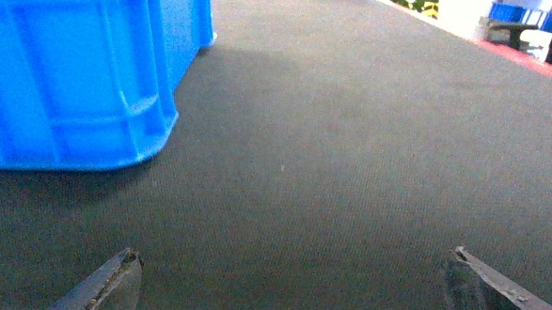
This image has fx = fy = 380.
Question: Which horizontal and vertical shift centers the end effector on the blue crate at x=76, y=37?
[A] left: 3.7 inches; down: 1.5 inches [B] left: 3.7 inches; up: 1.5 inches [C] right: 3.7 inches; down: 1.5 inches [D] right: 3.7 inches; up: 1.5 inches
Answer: [B]

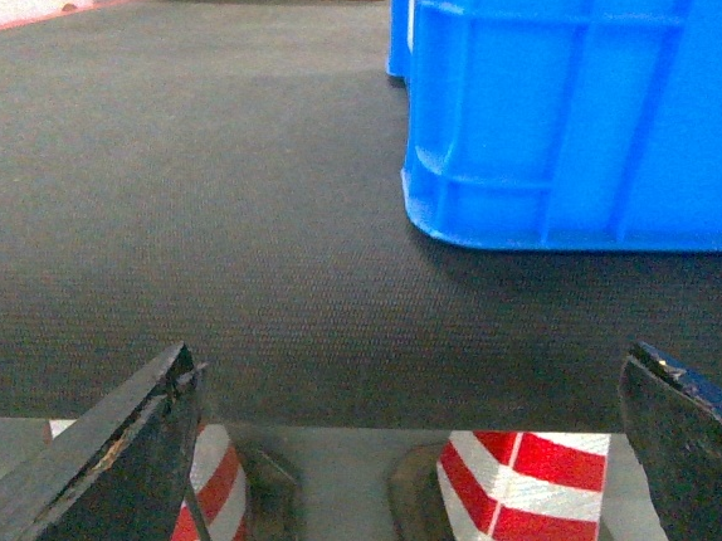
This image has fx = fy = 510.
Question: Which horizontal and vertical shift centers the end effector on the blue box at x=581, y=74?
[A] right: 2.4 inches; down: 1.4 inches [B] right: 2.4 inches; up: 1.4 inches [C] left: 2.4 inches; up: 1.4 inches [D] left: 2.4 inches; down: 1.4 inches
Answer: [B]

